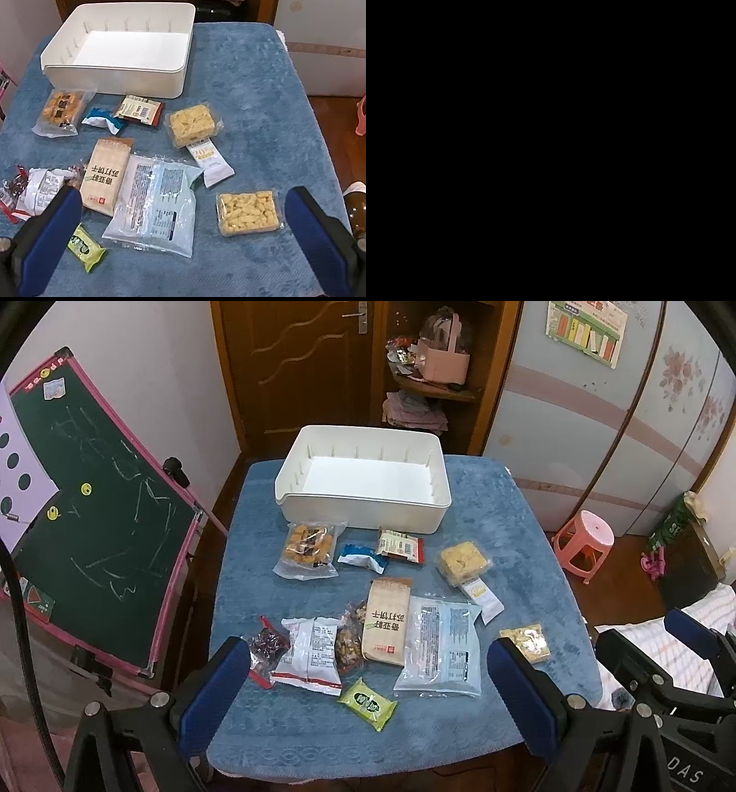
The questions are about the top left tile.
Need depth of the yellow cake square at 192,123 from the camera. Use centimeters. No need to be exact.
44

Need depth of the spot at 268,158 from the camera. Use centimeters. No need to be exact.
45

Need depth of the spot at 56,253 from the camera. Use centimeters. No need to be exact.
9

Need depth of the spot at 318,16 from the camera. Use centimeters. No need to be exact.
95

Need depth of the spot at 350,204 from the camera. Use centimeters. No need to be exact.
52

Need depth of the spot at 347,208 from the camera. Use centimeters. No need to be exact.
52

